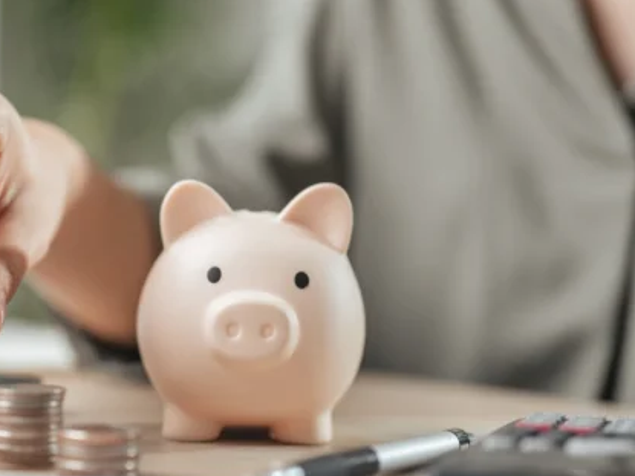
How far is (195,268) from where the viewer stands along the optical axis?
51cm

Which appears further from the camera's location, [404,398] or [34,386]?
[404,398]

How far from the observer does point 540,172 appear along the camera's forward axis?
1047 mm

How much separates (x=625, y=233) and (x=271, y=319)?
1.80ft

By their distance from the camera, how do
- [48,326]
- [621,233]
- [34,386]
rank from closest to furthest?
1. [34,386]
2. [621,233]
3. [48,326]

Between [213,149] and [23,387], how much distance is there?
0.63m

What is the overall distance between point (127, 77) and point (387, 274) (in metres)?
0.84

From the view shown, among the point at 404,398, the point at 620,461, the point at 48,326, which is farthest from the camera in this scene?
the point at 48,326

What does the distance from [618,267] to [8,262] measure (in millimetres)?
553

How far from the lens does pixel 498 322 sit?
1072 mm

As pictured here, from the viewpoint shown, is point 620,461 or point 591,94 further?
point 591,94

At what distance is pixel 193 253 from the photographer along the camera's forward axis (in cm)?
51

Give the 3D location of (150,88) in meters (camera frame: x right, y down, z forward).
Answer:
(-0.27, -0.24, 1.85)

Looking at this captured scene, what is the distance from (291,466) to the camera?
1.34ft

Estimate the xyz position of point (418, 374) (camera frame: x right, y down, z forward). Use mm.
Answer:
(97, 131, 1125)

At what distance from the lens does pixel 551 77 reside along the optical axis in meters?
1.04

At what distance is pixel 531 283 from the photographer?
1.05 m

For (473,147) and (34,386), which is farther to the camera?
(473,147)

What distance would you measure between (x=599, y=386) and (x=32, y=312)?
107cm

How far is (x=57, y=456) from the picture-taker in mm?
440

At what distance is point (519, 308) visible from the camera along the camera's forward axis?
1059 millimetres

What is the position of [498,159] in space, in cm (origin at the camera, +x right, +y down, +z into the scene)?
(17, -7, 108)

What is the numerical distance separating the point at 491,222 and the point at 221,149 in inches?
10.2
